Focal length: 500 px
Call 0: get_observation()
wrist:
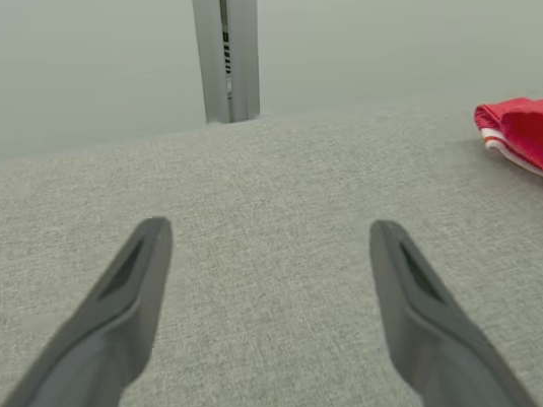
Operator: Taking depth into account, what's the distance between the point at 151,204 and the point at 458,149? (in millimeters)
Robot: 185
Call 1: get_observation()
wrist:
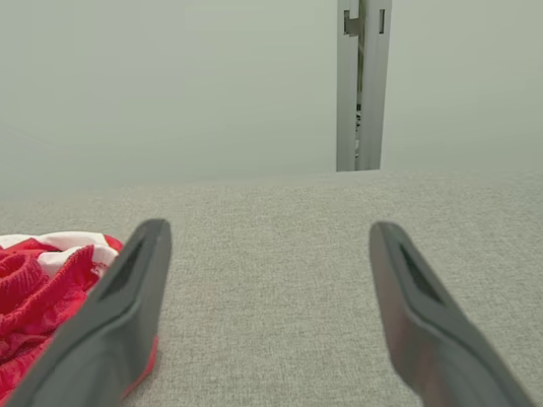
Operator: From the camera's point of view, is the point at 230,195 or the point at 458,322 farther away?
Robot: point at 230,195
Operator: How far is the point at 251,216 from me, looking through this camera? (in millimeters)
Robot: 439
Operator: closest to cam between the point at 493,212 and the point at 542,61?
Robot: point at 493,212
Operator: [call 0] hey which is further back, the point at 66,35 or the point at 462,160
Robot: point at 66,35
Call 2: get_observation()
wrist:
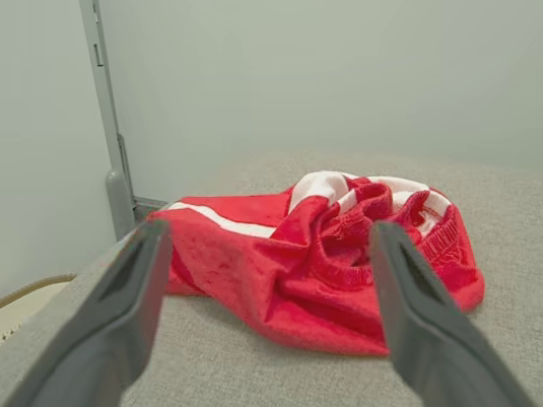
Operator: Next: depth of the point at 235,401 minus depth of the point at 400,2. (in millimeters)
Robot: -519
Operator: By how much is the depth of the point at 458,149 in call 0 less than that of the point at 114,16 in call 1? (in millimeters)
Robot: 425
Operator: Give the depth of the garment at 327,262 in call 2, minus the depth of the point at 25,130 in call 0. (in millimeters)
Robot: -302
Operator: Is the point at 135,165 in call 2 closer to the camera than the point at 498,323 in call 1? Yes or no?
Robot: No
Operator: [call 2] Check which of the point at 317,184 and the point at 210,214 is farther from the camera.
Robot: point at 210,214
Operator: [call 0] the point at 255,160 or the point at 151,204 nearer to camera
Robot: point at 151,204
